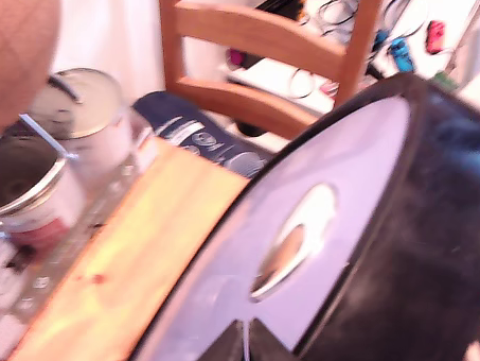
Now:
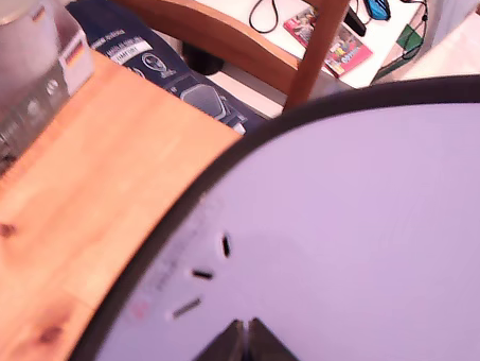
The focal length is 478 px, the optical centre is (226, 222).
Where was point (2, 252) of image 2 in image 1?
[97, 295]
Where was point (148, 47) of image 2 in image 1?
[200, 126]
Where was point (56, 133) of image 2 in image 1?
[132, 203]
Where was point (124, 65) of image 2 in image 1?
[181, 145]
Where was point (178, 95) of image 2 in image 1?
[224, 164]
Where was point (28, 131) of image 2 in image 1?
[112, 203]
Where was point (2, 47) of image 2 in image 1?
[94, 147]
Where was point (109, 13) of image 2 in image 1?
[168, 104]
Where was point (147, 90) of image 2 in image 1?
[198, 163]
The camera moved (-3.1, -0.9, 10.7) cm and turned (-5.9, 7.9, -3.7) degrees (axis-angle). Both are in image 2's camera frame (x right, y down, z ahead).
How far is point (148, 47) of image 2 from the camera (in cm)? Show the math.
Same point in image 1: (200, 126)
Lens distortion: small
Without the rotation = (200, 126) rotated by (5.9, -7.9, 3.7) degrees = (140, 68)
Parallax in y = 68 - 47 = 21 px
Pixels from centre = 68 - 222 = -154 px
Depth = (focal length * move down - pixels from centre * move ahead) / parallax = (478 * (-0.9) - (-154) * 10.7) / 21 = (-430.2 - (-1647.8)) / 21 = 1217.6 / 21 = 58.0 cm
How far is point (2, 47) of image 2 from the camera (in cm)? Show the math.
Same point in image 1: (94, 147)
Lens distortion: small
Without the rotation = (94, 147) rotated by (5.9, -7.9, 3.7) degrees = (23, 79)
Parallax in y = 79 - 47 = 32 px
Pixels from centre = 79 - 222 = -143 px
Depth = (focal length * move down - pixels from centre * move ahead) / parallax = (478 * (-0.9) - (-143) * 10.7) / 32 = (-430.2 - (-1530.1)) / 32 = 1099.9 / 32 = 34.4 cm
